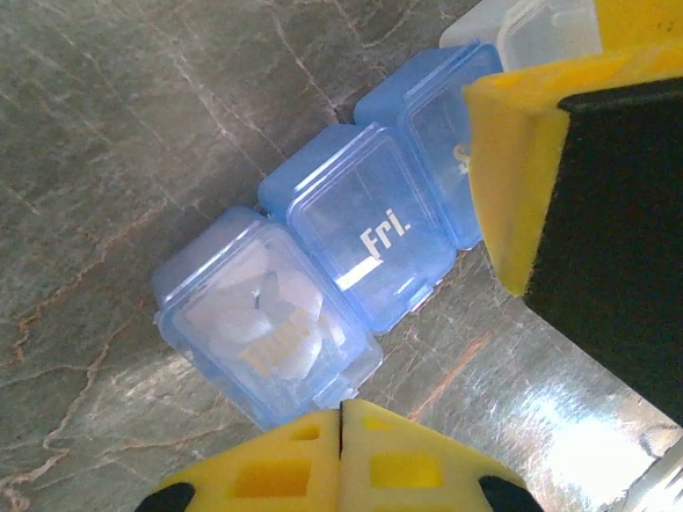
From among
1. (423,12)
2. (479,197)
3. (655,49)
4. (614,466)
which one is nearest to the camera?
(655,49)

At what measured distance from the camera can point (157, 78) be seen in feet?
0.28

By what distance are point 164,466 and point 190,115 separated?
0.08m

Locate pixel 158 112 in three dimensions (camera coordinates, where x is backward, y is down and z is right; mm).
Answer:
(-86, -27, -35)

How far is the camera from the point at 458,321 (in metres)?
0.15

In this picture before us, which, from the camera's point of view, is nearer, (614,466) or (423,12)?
(423,12)

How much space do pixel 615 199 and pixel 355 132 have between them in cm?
4.7

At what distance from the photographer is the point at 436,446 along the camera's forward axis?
69mm

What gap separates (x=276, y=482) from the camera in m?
0.07

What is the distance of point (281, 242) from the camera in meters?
0.08

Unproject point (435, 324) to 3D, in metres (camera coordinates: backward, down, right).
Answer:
(-0.144, 0.022, 0.030)

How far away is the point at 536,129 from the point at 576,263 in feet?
0.07

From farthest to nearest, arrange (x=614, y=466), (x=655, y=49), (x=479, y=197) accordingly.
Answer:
(x=614, y=466), (x=479, y=197), (x=655, y=49)

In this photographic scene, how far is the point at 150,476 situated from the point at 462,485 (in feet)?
0.28

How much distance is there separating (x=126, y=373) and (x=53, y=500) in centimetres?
3.3

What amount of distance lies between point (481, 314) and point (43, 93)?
13.3 cm

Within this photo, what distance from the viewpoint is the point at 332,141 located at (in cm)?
9.2

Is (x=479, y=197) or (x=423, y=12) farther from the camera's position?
(x=423, y=12)

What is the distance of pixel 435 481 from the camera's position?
0.07 meters

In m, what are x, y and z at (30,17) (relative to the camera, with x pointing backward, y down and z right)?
(-0.073, -0.038, -0.050)

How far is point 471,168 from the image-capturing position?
3.53 inches

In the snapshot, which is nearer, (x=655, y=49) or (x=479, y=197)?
(x=655, y=49)

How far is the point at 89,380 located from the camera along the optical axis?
0.314ft
